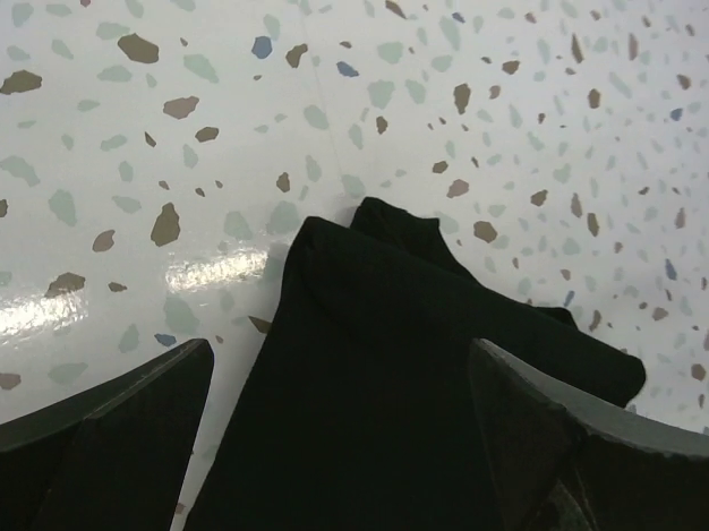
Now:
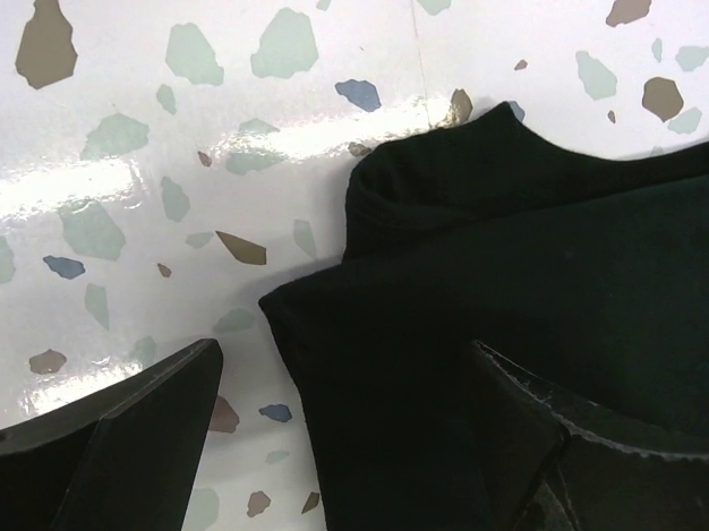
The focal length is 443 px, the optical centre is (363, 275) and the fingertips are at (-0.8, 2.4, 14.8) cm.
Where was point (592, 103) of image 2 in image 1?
[447, 235]
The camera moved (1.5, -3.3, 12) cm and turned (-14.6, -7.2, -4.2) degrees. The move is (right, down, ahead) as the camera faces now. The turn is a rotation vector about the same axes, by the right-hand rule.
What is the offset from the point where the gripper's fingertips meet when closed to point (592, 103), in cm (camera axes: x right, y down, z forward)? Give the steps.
In image 1: (447, 235)
Lens distortion: small
Without the rotation = (447, 235) rotated by (14.6, 7.2, 4.2) degrees = (521, 122)
Disparity in x = 521 - 592 = -71 px
Pixels from centre = 521 - 363 = 158 px
Depth = (focal length * move right - pixels from centre * move ahead) / disparity = (443 * 1.5 - 158 * 12) / (-71) = (664.5 - 1896) / (-71) = -1231.5 / (-71) = 17.3 cm
Right of the camera ≈ 9.1 cm
Down from the camera ≈ -6.8 cm
From the fingertips = (right, down, depth) - fingertips = (9.1, -6.8, 17.3) - (-0.8, 2.4, 14.8) = (9.9, -9.2, 2.5) cm
If I closed now, would that point be between the fingertips? no
